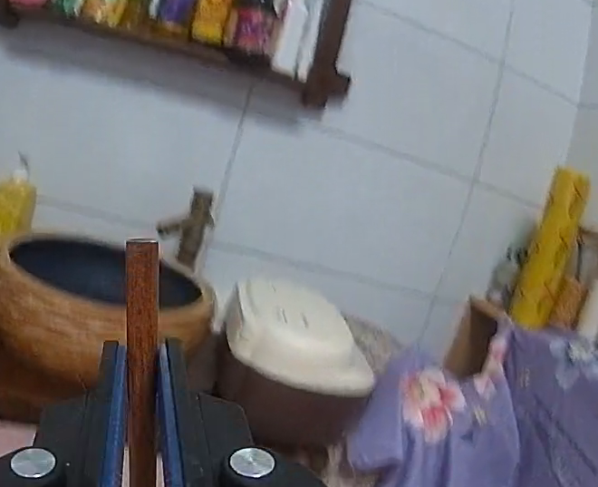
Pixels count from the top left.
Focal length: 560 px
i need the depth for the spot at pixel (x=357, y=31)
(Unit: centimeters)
116.4 centimeters
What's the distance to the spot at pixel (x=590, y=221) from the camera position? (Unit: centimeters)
126.5 centimeters
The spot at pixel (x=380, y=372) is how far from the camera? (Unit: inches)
38.3 inches
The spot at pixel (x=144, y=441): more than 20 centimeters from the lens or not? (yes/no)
no
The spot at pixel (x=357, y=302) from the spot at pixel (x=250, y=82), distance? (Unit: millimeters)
563 millimeters
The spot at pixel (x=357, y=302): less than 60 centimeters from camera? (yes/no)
no
